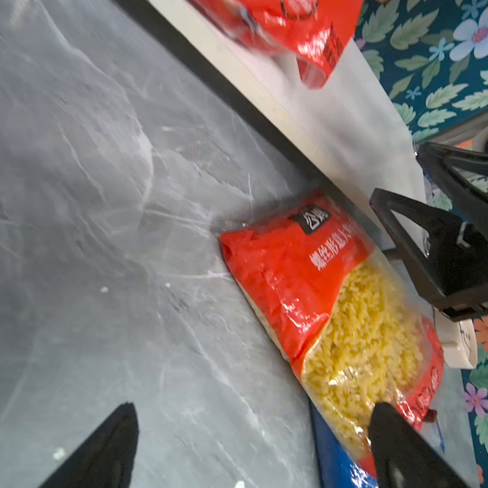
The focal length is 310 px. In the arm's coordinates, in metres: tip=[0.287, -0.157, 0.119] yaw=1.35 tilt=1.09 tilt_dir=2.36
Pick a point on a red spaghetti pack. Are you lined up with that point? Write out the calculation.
Red spaghetti pack: pixel (283, 7)
Spot straight below the gripper: (109, 406)
Offset right in the image ≈ 0.011 m
Offset up in the image ≈ 0.183 m
Image right, in the arm's axes = (cos(yaw), sin(yaw)) = (cos(1.35), sin(1.35)) = (0.219, 0.976)
Image up, in the arm's axes = (-sin(yaw), cos(yaw)) = (-0.976, 0.219)
Move = offset right × image right + offset up × image up = 0.011 × (0.219, 0.976) + 0.183 × (-0.976, 0.219) = (-0.176, 0.051) m
Goal = tip + move = (0.287, -0.157) + (-0.176, 0.051) = (0.111, -0.106) m
Length of the move = √((-0.176)² + 0.051²) = 0.183 m
Lined up (within 0.02 m)? 0.183 ≥ 0.02, so no
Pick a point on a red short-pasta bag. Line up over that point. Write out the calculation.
Red short-pasta bag: pixel (354, 336)
Spot straight below the gripper: (109, 406)
Offset right in the image ≈ 0.159 m
Offset up in the image ≈ 0.040 m
Image right, in the arm's axes = (cos(yaw), sin(yaw)) = (cos(1.35), sin(1.35)) = (0.219, 0.976)
Image up, in the arm's axes = (-sin(yaw), cos(yaw)) = (-0.976, 0.219)
Move = offset right × image right + offset up × image up = 0.159 × (0.219, 0.976) + 0.040 × (-0.976, 0.219) = (-0.004, 0.164) m
Goal = tip + move = (0.287, -0.157) + (-0.004, 0.164) = (0.283, 0.007) m
Length of the move = √((-0.004)² + 0.164²) = 0.164 m
Already lined up (within 0.02 m)? 0.164 ≥ 0.02, so no
